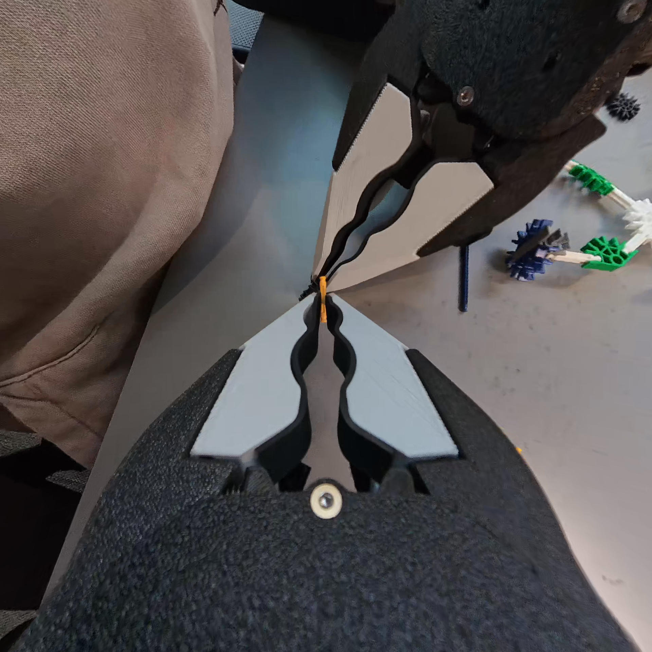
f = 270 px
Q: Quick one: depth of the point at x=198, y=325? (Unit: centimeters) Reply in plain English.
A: The photo places the point at x=198, y=325 at a depth of 18.3 cm.
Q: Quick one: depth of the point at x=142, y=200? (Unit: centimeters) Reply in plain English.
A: The photo places the point at x=142, y=200 at a depth of 14.2 cm.
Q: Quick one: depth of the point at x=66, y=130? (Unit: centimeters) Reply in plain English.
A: The photo places the point at x=66, y=130 at a depth of 11.5 cm.
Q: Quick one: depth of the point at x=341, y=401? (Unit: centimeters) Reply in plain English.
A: The photo places the point at x=341, y=401 at a depth of 7.8 cm.
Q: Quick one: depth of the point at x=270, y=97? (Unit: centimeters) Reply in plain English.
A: The photo places the point at x=270, y=97 at a depth of 21.5 cm.
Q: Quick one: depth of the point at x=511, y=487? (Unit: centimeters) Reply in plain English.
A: The photo places the point at x=511, y=487 at a depth of 5.8 cm.
